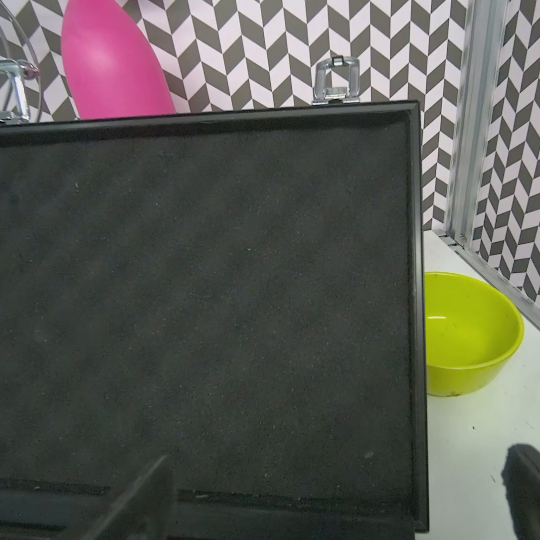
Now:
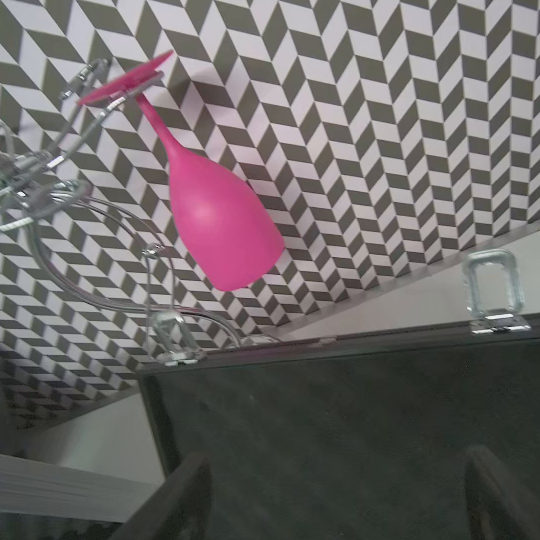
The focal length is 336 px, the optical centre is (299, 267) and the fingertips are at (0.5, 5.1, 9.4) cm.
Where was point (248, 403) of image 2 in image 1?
[69, 191]
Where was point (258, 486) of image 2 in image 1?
[50, 301]
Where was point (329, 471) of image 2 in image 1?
[143, 275]
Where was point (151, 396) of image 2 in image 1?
out of view
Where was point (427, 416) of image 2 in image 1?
[261, 200]
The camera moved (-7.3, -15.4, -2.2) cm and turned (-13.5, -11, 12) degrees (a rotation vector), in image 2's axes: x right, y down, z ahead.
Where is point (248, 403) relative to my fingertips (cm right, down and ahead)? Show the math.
Same point in image 1: (69, 191)
Lens distortion: small
Corrected for the turn = (69, 191) rotated by (13.5, 11, -12) degrees = (125, 158)
Parallax in y = 158 - 403 = -245 px
Pixels from centre = 158 - 267 = -109 px
Depth = (focal length · move down - pixels from centre · move ahead) / parallax = (336 · (-15.4) - (-109) · (-2.2)) / (-245) = (-5174.4 - 239.8) / (-245) = -5414.2 / (-245) = 22.1 cm
Right of the camera ≈ -3.4 cm
Down from the camera ≈ 8.3 cm
From the fingertips = (right, down, depth) - fingertips = (-3.4, 8.3, 22.1) - (0.5, 5.1, 9.4) = (-3.9, 3.2, 12.7) cm
If I closed now, would that point be between the fingertips? no
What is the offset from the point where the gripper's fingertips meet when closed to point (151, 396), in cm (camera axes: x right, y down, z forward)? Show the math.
Same point in image 1: out of view, so can't triangulate
Depth by eye ≈ 24.7 cm
Right of the camera ≈ -11.0 cm
Down from the camera ≈ 8.8 cm
From the fingertips = (right, down, depth) - fingertips = (-11.0, 8.8, 24.7) - (0.5, 5.1, 9.4) = (-11.5, 3.7, 15.3) cm
If I closed now, would that point be between the fingertips? no
